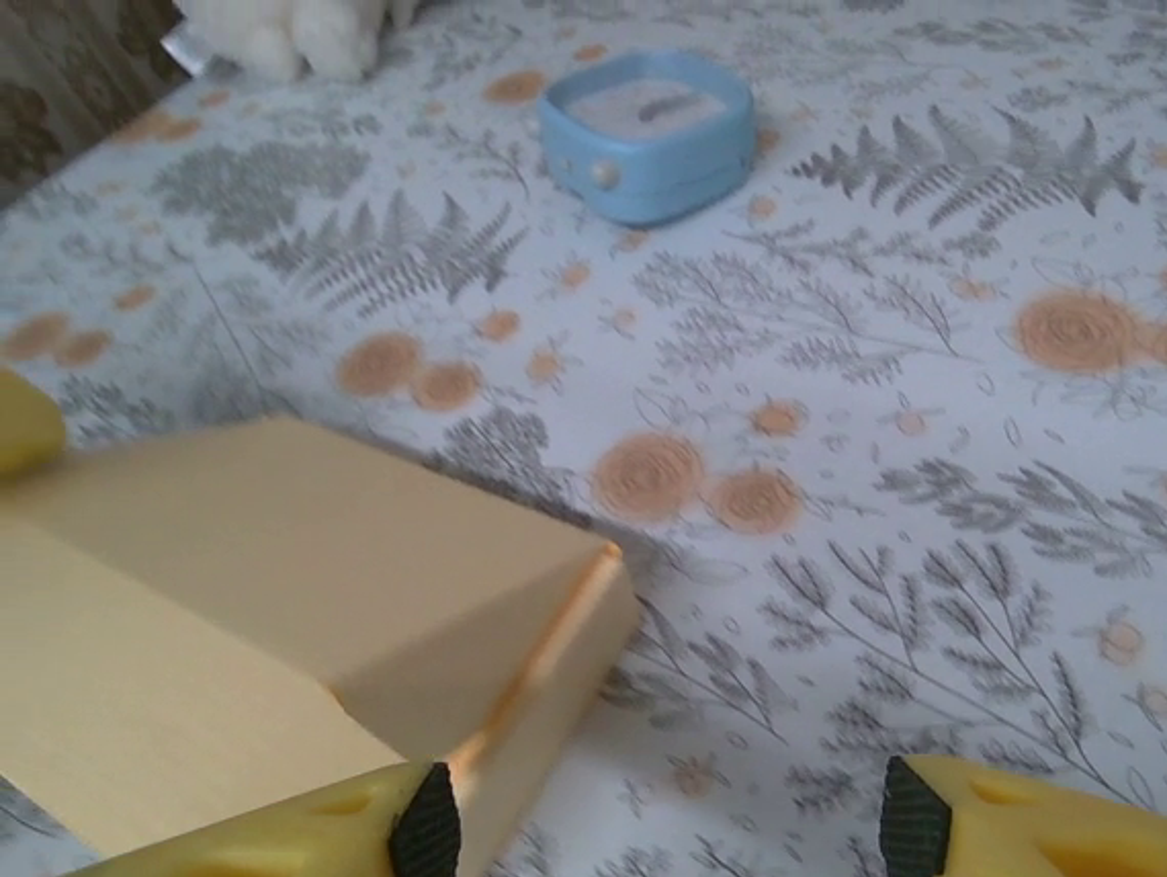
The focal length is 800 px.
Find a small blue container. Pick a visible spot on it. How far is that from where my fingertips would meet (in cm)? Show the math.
Where the fingertips would meet: pixel (671, 796), depth ≈ 9.3 cm
Small blue container: pixel (647, 132), depth ≈ 37.4 cm
Forward = object depth − fingertip depth = 37.4 − 9.3 = 28.1 cm
Right of the fingertips ≈ -0.7 cm
Down from the fingertips ≈ -20.4 cm
Straight-line distance = √(forward² + right² + down²) = √(28.1² + (-0.7)² + (-20.4)²) = 34.7 cm
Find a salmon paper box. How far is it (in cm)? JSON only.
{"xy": [261, 613], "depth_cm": 16.4}
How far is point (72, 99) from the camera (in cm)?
58.2
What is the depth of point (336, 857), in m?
0.07
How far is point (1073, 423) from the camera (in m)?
0.28
